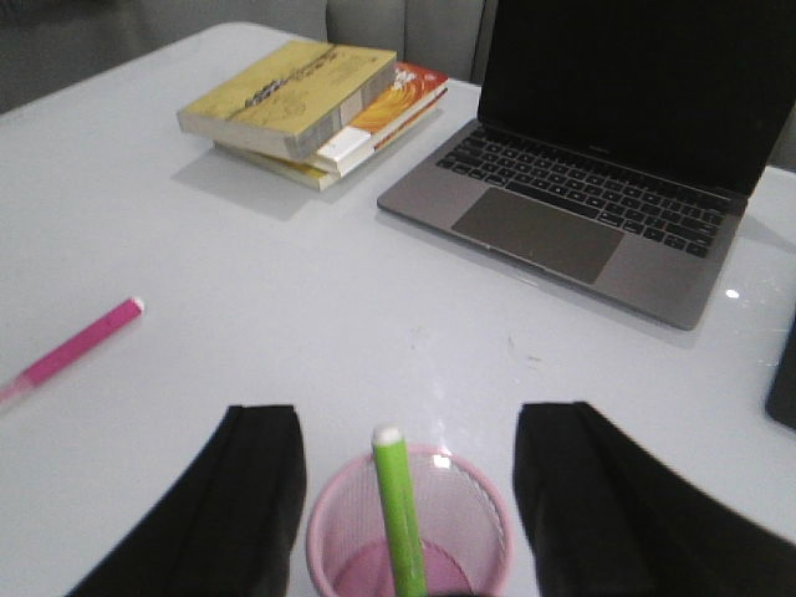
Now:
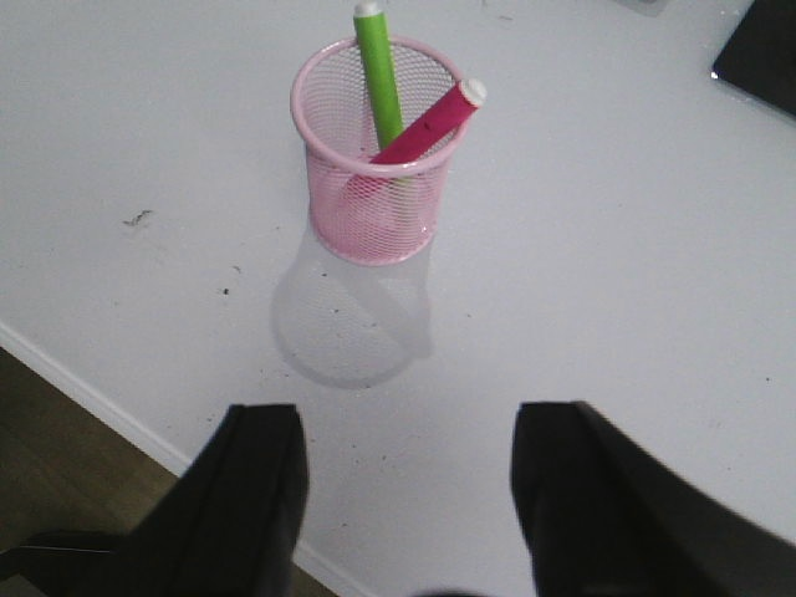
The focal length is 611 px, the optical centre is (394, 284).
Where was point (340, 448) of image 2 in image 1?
out of view
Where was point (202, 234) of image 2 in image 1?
out of view
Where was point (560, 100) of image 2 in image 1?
hidden
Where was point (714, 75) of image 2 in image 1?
[769, 420]
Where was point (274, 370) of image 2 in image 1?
out of view
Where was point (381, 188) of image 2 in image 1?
out of view
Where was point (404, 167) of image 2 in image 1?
out of view
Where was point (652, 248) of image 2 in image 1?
out of view
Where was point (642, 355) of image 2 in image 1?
out of view
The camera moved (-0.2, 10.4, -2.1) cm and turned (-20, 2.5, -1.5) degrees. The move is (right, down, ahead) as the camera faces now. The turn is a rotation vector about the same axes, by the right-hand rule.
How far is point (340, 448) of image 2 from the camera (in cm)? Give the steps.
Same point in image 1: out of view, so can't triangulate
Depth ~ 32.4 cm
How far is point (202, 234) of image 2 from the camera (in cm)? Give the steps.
Same point in image 1: out of view, so can't triangulate
Depth ~ 37.5 cm
